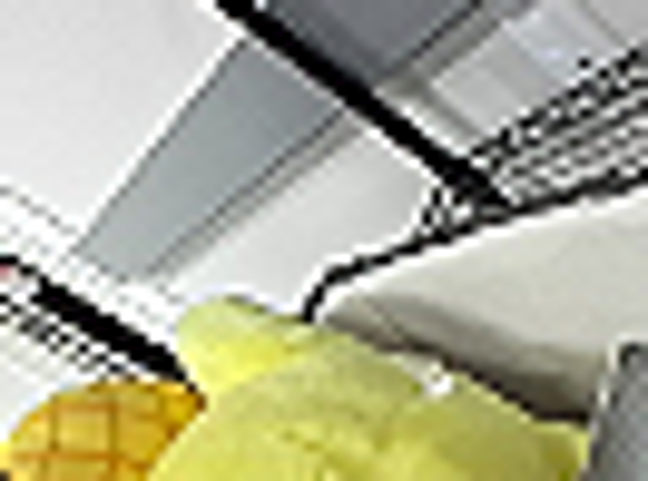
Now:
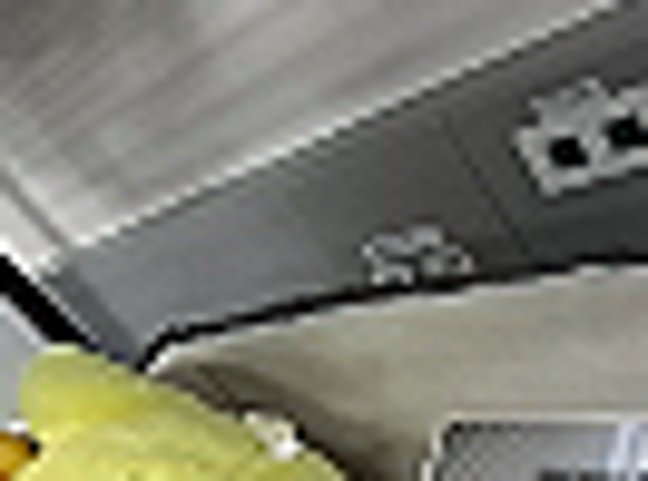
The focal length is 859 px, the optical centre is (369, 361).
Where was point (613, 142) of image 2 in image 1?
out of view
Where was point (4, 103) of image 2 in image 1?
out of view
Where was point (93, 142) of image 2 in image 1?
out of view
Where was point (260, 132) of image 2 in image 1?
out of view
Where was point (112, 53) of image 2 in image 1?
out of view
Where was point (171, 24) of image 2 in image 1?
out of view
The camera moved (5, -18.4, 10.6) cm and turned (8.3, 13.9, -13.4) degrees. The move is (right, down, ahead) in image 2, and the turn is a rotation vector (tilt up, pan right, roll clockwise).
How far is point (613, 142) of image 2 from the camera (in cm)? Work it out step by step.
Same point in image 1: out of view, so can't triangulate
Depth by eye ≈ 35.9 cm
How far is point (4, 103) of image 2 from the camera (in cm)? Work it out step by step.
Same point in image 1: out of view, so can't triangulate
Depth by eye ≈ 63.6 cm
